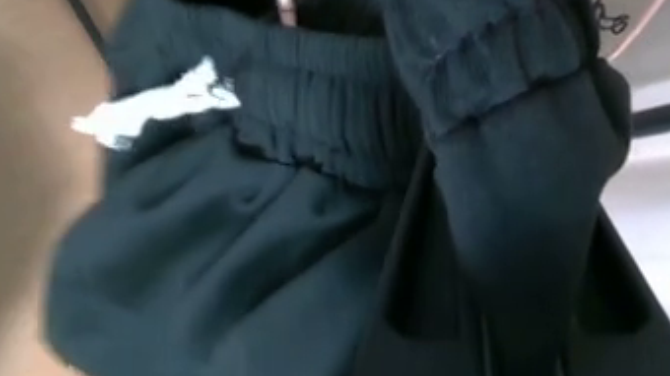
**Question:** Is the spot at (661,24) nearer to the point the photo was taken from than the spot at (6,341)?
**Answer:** yes

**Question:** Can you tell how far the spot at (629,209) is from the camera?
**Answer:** 75.6 cm

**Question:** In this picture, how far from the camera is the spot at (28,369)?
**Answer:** 118.6 cm

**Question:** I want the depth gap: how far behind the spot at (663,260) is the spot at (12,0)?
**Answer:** 47.6 cm

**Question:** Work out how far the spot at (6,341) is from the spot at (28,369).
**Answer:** 6.0 cm

